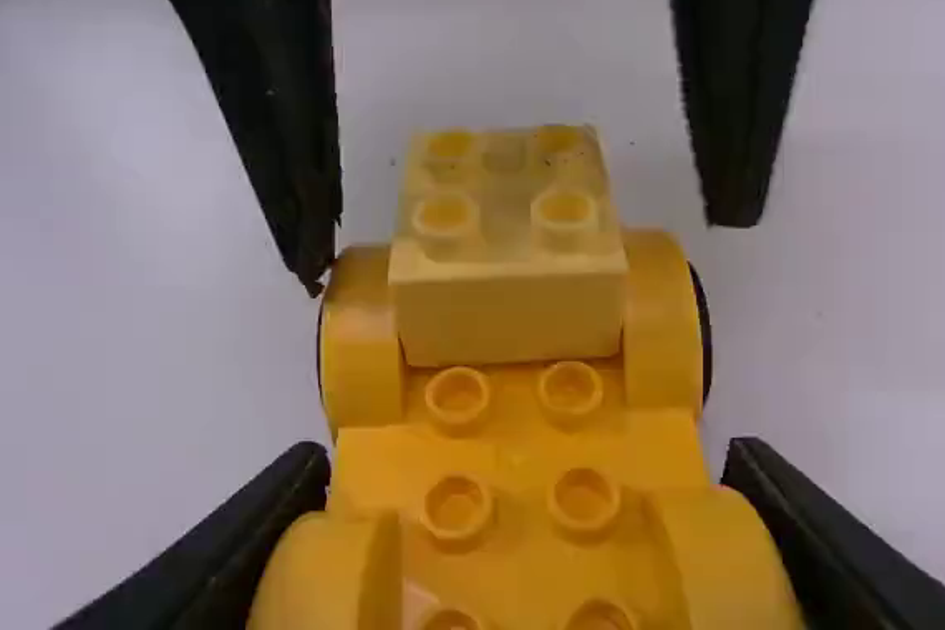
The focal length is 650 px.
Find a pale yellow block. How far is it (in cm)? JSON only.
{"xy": [511, 312], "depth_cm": 9.0}
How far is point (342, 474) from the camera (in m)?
0.084
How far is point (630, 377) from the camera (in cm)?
9.4
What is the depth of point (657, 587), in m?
0.075
